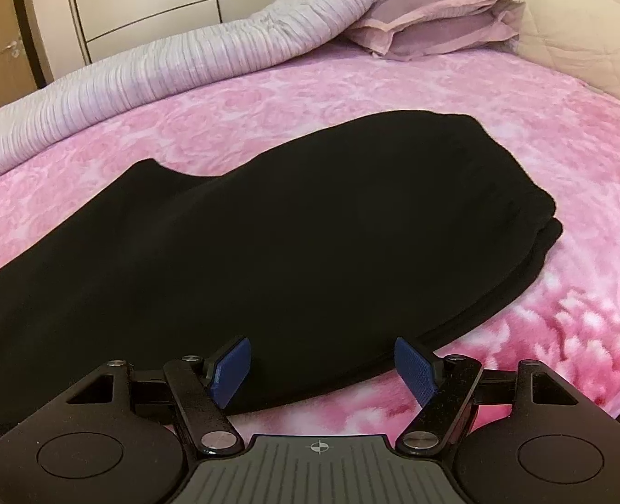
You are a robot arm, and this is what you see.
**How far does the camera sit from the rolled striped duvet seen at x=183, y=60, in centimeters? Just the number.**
64.7

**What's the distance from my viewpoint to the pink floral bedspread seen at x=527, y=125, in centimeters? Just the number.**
38.8

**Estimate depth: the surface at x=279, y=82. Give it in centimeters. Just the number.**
62.4

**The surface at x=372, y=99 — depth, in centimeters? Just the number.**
50.1

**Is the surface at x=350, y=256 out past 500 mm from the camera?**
No

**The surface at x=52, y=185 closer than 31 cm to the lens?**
No

